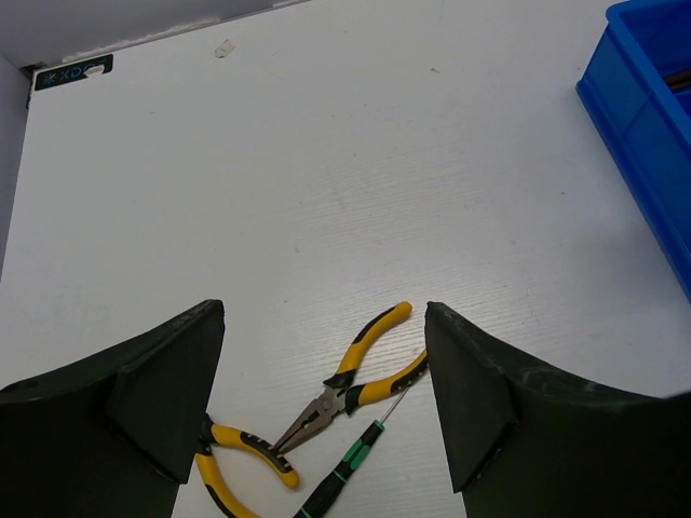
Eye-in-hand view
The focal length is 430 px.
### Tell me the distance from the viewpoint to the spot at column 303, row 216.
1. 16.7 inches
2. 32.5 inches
1

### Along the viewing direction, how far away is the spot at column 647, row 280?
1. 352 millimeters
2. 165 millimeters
1

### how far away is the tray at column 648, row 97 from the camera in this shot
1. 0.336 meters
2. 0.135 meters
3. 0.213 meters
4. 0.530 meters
1

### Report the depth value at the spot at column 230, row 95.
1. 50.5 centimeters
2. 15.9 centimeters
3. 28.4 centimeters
1

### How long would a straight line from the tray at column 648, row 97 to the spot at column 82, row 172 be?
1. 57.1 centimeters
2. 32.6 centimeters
1

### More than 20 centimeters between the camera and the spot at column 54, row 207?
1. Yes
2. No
1

